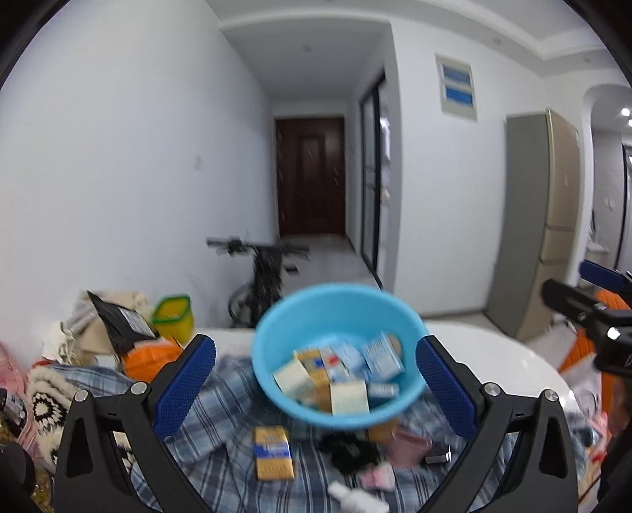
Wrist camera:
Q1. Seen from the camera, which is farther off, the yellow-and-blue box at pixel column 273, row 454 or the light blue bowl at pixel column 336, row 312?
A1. Measured from the camera, the farther of the yellow-and-blue box at pixel column 273, row 454 and the light blue bowl at pixel column 336, row 312 is the light blue bowl.

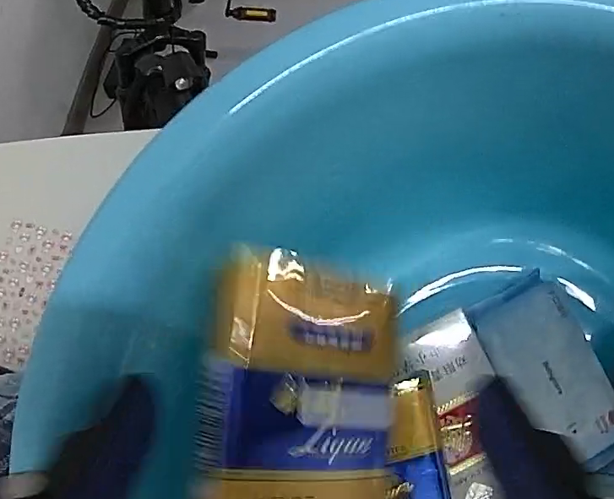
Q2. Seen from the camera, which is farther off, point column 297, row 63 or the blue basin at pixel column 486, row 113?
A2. Measured from the camera, the farther of point column 297, row 63 and the blue basin at pixel column 486, row 113 is the blue basin at pixel column 486, row 113.

